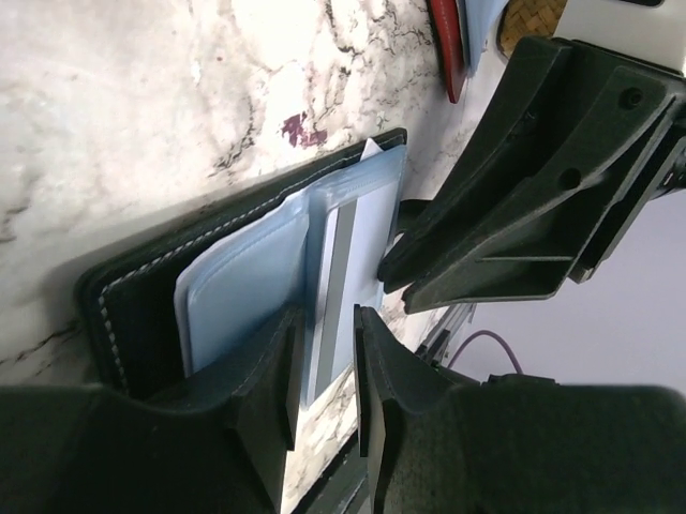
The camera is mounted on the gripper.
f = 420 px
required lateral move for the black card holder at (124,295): left
